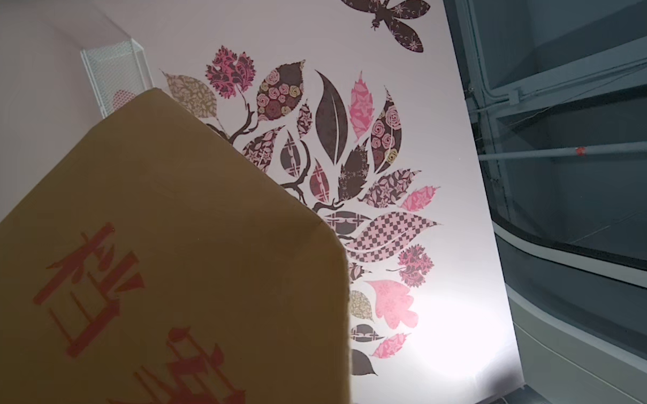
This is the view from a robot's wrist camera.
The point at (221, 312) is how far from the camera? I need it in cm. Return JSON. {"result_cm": 12.0}
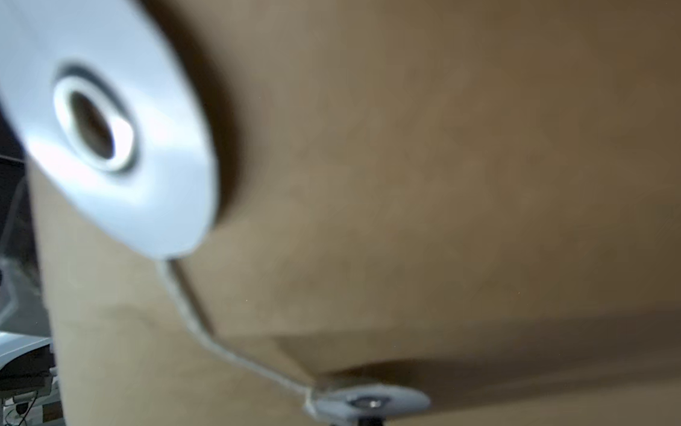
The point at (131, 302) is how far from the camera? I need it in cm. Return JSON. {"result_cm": 6.6}
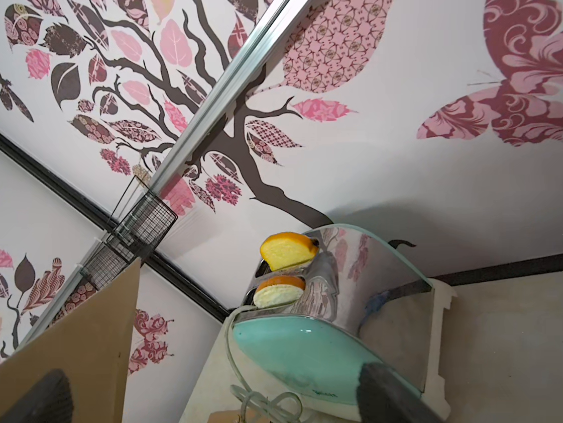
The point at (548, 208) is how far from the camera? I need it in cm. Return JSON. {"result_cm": 46.3}
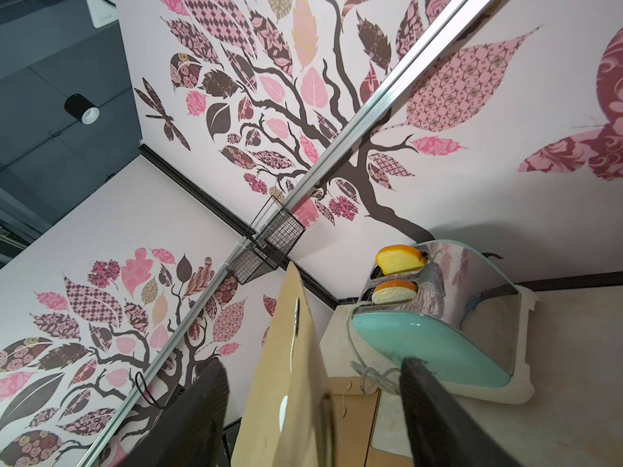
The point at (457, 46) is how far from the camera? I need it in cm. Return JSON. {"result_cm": 31.2}
